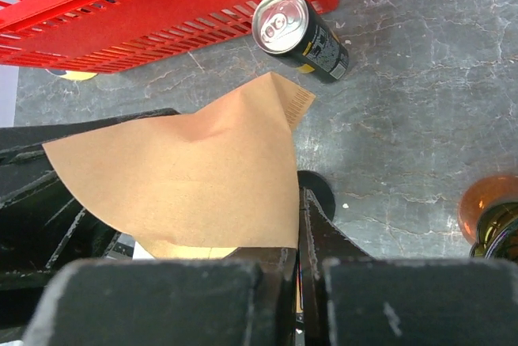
What depth does the camera see the basket @ (x=131, y=15) at? -> approximately 32.6 centimetres
Which is the more faraway one, the brown paper filter @ (x=185, y=179) or the can @ (x=292, y=35)? -> the can
How far should the jaws open to grab the can @ (x=292, y=35)? -> approximately 5.1 centimetres
